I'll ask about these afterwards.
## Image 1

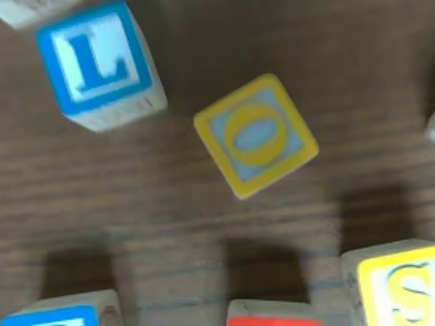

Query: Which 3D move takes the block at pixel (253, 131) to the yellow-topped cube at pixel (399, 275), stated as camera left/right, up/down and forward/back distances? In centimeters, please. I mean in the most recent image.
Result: right by 4.5, then down by 4.5, then back by 0.1
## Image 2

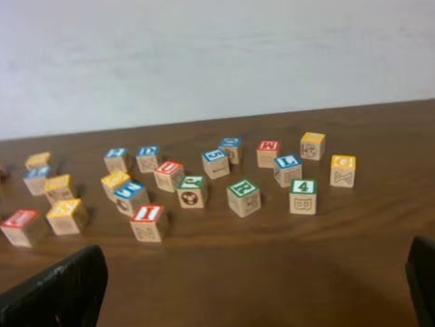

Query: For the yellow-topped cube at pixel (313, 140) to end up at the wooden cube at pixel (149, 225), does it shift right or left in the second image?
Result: left
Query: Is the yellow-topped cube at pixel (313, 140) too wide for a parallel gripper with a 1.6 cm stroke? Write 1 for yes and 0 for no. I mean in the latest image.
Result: 1
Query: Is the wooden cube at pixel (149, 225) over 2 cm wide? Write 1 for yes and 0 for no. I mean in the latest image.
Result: 1
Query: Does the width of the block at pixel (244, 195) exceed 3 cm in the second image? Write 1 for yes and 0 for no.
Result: 1
